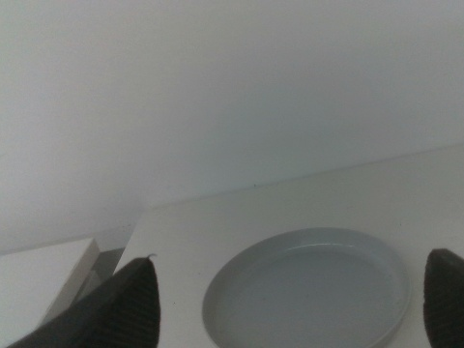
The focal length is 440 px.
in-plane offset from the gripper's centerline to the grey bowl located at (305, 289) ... right: 2.4 cm, down: 18.0 cm
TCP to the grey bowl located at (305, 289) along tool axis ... 25.1 cm
